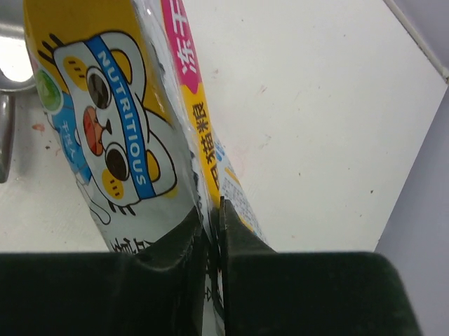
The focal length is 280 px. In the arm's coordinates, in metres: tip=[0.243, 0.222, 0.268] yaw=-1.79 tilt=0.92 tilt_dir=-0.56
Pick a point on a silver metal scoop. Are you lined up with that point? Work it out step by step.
Silver metal scoop: pixel (16, 73)
Going straight down, the gripper lands at: (149, 180)
Offset right in the image ≈ -0.149 m
Offset up in the image ≈ 0.130 m
Image right, in the arm's axes = (cos(yaw), sin(yaw)) = (cos(-1.79), sin(-1.79)) = (-0.217, -0.976)
Image up, in the arm's axes = (-sin(yaw), cos(yaw)) = (0.976, -0.217)
Move = offset right × image right + offset up × image up = -0.149 × (-0.217, -0.976) + 0.130 × (0.976, -0.217) = (0.159, 0.117) m
New position = tip + move = (0.243, 0.222) + (0.159, 0.117) = (0.402, 0.339) m
Distance to move = √(0.159² + 0.117²) = 0.197 m
Lined up (within 0.02 m)? 0.197 ≥ 0.02, so no
